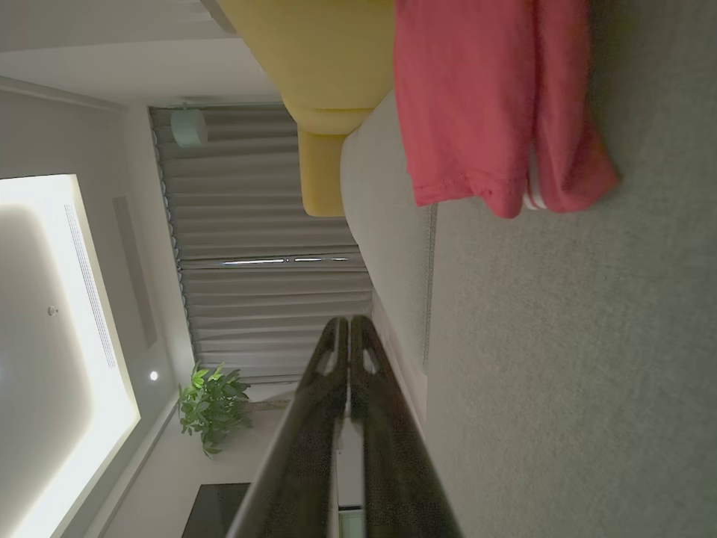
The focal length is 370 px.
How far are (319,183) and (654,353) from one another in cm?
274.2

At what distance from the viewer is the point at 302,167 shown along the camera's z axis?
276.4 cm

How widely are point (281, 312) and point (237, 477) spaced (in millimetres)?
1671

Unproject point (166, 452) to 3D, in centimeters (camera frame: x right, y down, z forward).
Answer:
(-177.1, 168.5, 317.2)

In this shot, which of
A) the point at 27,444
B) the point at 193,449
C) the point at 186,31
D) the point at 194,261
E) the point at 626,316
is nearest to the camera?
the point at 626,316

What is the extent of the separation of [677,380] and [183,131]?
331.1cm

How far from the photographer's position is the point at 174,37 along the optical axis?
5.064 ft

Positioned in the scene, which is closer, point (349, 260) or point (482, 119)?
point (482, 119)

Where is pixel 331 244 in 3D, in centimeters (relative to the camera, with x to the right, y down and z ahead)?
(-27.4, -24.5, 379.3)

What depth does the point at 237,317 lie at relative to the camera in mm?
3940

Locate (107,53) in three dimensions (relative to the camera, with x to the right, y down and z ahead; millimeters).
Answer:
(-1136, -979, 1663)

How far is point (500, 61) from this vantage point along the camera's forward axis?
6.11 inches

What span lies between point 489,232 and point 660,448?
15.3 cm

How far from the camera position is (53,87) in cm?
225.1

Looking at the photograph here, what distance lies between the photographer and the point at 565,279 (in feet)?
0.568

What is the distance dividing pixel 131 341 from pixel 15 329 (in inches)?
48.56

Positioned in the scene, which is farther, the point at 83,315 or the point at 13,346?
the point at 83,315

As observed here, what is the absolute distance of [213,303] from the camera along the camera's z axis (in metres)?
3.877

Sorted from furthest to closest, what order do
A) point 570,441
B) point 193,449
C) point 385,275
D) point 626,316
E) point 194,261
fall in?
1. point 194,261
2. point 193,449
3. point 385,275
4. point 570,441
5. point 626,316

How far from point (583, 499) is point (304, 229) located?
365.7cm

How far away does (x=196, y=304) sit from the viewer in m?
3.861

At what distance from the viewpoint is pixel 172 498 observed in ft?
8.815
